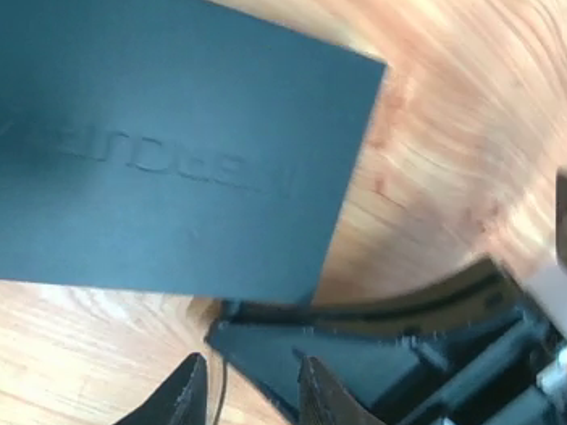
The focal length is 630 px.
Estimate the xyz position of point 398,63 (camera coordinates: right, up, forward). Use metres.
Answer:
(0.047, 0.061, 0.272)

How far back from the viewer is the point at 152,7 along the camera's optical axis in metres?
0.191

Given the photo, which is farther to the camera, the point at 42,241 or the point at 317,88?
the point at 317,88

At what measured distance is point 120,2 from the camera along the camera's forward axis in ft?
0.611

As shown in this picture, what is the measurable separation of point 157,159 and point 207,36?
4.1 cm

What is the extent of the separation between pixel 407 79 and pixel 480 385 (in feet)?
0.426

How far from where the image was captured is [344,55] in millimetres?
226

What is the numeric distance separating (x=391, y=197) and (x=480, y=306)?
2.93 inches

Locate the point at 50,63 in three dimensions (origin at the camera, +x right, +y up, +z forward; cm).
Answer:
(-6.6, 4.2, 18.1)

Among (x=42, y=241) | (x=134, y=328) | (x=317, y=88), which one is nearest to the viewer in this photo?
(x=42, y=241)

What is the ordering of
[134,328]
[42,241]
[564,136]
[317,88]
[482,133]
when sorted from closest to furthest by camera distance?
[42,241]
[317,88]
[134,328]
[482,133]
[564,136]

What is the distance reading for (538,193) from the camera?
0.340 m

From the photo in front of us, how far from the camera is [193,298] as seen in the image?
259 millimetres

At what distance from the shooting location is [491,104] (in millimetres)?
304

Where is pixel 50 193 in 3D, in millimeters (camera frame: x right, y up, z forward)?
(-71, 6, 192)

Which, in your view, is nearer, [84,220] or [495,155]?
[84,220]

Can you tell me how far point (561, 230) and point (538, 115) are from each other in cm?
8.5

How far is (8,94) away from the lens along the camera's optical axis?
178 mm

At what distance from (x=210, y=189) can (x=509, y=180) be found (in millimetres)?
177

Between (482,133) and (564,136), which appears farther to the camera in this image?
(564,136)

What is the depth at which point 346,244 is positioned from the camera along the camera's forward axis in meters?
0.290

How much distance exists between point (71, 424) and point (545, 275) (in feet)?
0.668

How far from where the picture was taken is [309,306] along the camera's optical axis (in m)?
0.262
